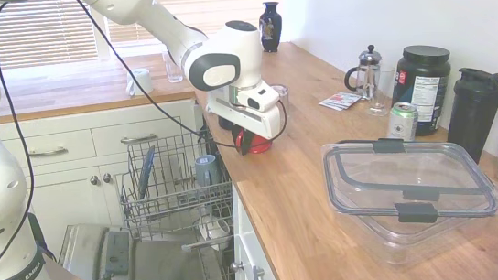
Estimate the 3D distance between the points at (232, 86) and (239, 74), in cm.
4.4
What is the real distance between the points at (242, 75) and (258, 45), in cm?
7.3
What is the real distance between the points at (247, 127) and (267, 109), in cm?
8.7
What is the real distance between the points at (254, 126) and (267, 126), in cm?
4.4
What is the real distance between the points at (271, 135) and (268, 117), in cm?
5.0
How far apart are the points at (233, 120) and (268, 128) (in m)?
0.109
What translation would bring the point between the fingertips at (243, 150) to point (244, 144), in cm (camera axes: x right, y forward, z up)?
0.2, -3.5, 2.1
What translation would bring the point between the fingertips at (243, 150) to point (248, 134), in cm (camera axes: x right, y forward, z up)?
1.0, -5.3, 4.5
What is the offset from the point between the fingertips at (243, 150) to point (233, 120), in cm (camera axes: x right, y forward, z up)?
-2.7, -5.7, 8.1
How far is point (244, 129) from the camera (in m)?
0.877
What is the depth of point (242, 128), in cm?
88.3
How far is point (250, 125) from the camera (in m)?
0.846
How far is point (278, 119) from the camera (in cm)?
81.2
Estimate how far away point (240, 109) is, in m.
0.850
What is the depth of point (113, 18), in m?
0.617
